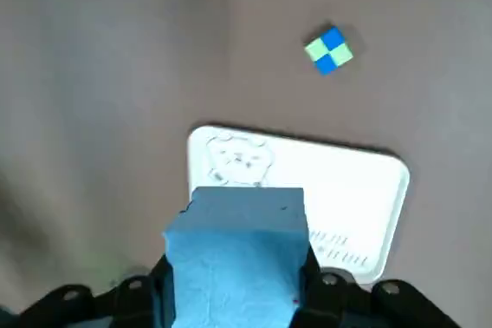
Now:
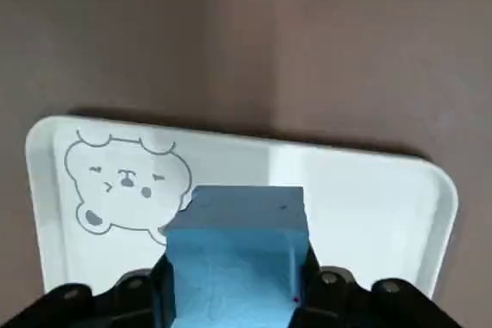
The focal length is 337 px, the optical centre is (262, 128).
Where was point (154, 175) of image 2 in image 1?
[253, 157]
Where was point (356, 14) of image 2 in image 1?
[361, 84]
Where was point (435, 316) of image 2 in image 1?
on the gripper
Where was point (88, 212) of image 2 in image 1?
[216, 173]
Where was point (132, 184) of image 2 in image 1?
[240, 160]
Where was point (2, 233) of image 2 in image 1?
[168, 182]
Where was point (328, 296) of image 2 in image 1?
on the gripper
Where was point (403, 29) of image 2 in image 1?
[384, 92]
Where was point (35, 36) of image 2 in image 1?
[196, 85]
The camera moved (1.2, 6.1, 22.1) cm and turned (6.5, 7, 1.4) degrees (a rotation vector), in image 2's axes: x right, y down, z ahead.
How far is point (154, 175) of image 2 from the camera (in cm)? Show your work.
Same point in image 1: (253, 157)
Lens distortion: small
Corrected for the turn = (253, 157) rotated by (-6.5, -7, -1.4) degrees = (212, 197)
Disparity in x = 212 - 154 = 58 px
Pixels from centre = 212 - 262 = -50 px
Depth = (focal length * move right - pixels from centre * move ahead) / disparity = (337 * 1.2 - (-50) * 22.1) / 58 = (404.4 - (-1105)) / 58 = 1509.4 / 58 = 26.0 cm
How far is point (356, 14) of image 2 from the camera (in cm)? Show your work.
Same point in image 1: (361, 84)
Lens distortion: small
Corrected for the turn = (361, 84) rotated by (-6.5, -7, -1.4) degrees = (316, 121)
Disparity in y = 121 - 14 = 107 px
Pixels from centre = 121 - 128 = -7 px
Depth = (focal length * move down - pixels from centre * move ahead) / disparity = (337 * 6.1 - (-7) * 22.1) / 107 = (2055.7 - (-154.7)) / 107 = 2210.4 / 107 = 20.7 cm
